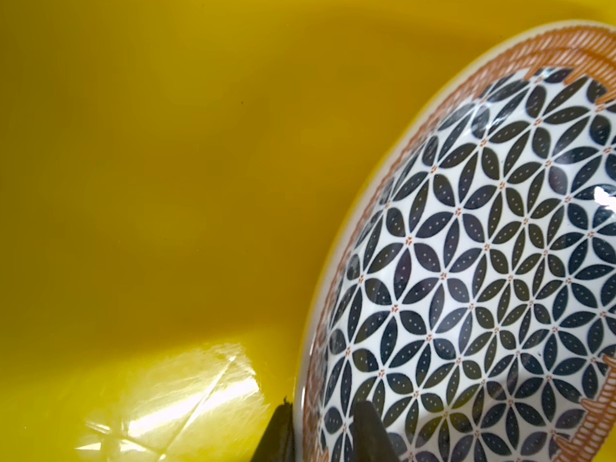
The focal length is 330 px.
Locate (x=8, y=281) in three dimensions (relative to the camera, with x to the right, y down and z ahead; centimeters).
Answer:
(-7.5, 1.2, 8.6)

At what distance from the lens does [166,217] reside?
9.8 centimetres

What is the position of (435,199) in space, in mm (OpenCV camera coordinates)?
(49, -12, 126)

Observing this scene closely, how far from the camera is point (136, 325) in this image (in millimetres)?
100

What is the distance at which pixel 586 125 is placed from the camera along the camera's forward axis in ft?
0.442

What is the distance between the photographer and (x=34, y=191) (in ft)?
0.277

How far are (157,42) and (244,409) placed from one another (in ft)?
0.369

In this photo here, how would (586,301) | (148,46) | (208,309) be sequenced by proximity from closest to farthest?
1. (148,46)
2. (208,309)
3. (586,301)

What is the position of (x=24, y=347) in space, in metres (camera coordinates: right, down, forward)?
(-0.075, 0.029, 0.090)

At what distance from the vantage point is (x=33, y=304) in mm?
89

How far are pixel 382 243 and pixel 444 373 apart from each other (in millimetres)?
78

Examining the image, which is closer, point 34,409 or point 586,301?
point 34,409

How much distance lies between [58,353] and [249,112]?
0.273 ft

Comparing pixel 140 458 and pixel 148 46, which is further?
pixel 140 458

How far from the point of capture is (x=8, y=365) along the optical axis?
0.294 ft

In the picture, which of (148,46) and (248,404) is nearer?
(148,46)

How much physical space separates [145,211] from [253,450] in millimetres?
93

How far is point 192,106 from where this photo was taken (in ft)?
0.308

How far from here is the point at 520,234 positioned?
153 mm

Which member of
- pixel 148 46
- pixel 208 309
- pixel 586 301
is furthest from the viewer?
pixel 586 301

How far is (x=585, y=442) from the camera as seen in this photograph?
16.5 cm

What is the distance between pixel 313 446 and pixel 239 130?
89 mm
